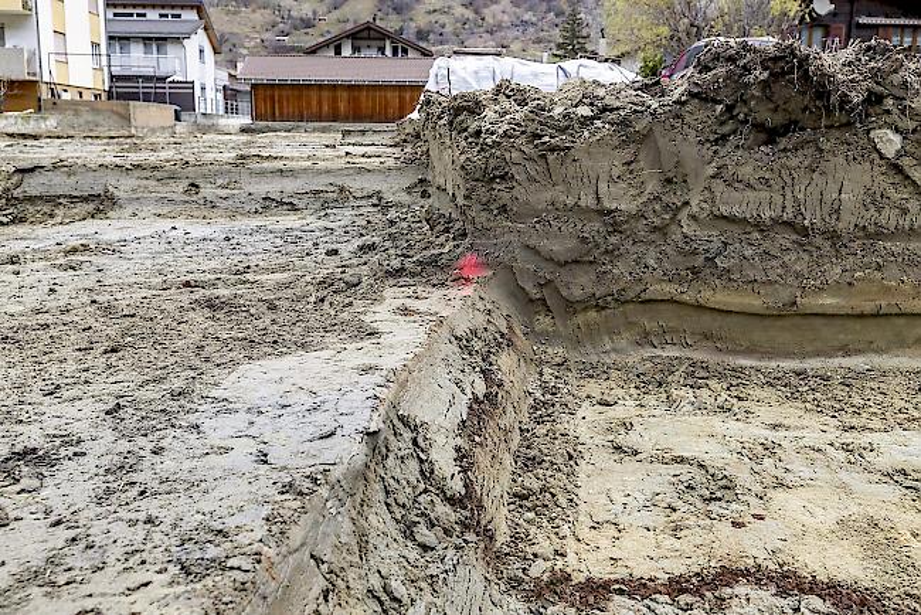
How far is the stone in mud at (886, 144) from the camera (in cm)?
498.4
